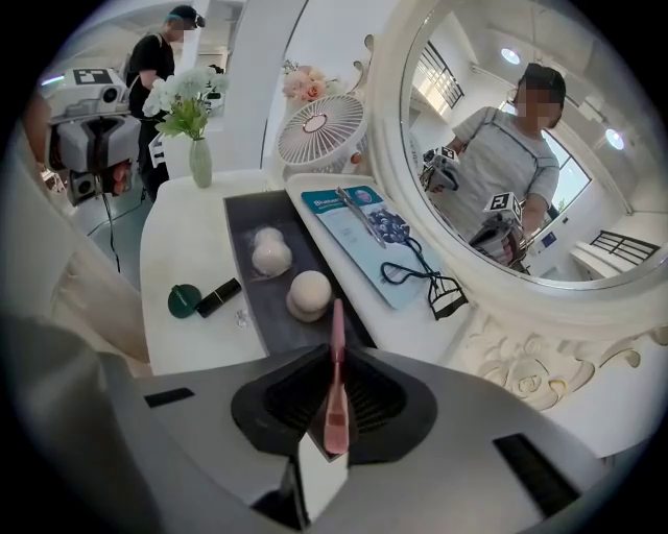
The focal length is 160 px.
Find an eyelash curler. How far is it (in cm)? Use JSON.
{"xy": [430, 275], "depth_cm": 14.1}
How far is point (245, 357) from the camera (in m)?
0.184
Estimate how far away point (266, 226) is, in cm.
18.8
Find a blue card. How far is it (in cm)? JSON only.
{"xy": [356, 225], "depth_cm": 15.4}
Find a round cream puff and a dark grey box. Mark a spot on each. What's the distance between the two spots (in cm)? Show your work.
Round cream puff: pixel (310, 293), depth ≈ 12.1 cm
Dark grey box: pixel (242, 214), depth ≈ 15.9 cm
Difference in the image plane ≈ 12.0 cm
Depth difference = 15.9 − 12.1 = 3.8 cm
Total distance = √(difference in the image plane² + depth difference²) = √(12.0² + 3.8²) = 12.6 cm
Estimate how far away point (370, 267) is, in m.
0.133
